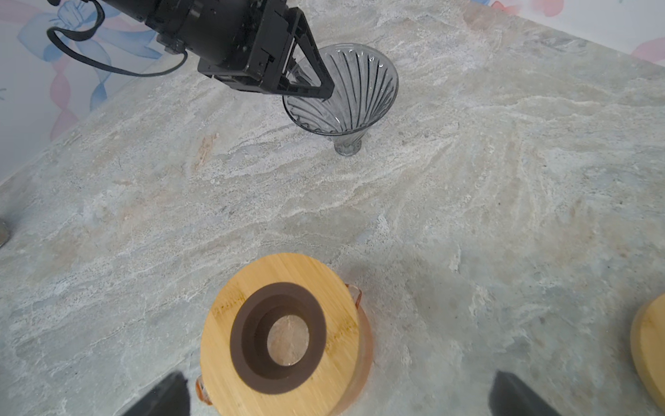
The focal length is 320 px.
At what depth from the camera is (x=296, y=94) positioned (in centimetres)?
27.5

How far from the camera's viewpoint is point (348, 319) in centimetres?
19.4

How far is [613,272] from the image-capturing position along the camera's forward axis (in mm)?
270

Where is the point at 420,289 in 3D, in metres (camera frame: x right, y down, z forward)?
(0.080, 0.070, 0.291)

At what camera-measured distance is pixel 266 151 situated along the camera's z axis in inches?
15.39

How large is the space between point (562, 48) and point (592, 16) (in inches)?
1.68

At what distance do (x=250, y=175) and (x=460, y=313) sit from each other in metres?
0.262

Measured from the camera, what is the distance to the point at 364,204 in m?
0.338

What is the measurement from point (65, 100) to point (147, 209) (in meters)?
0.285

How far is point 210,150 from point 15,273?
248mm

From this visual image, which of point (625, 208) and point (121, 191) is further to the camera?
point (121, 191)

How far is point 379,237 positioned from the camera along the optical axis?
31.9cm

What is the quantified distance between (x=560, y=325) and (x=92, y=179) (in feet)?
1.739

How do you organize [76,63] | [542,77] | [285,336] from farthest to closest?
1. [76,63]
2. [542,77]
3. [285,336]

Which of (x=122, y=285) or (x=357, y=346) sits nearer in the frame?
(x=357, y=346)

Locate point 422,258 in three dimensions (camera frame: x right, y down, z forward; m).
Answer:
(0.086, 0.045, 0.303)

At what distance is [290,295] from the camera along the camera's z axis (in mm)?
206

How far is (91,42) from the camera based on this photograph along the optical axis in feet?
1.620

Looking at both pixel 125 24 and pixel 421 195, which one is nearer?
pixel 421 195

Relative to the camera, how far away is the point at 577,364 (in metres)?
0.247

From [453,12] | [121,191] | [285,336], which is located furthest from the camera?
[453,12]

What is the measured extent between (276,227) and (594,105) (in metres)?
0.369

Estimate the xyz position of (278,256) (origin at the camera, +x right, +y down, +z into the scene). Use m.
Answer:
(-0.036, 0.031, 0.218)
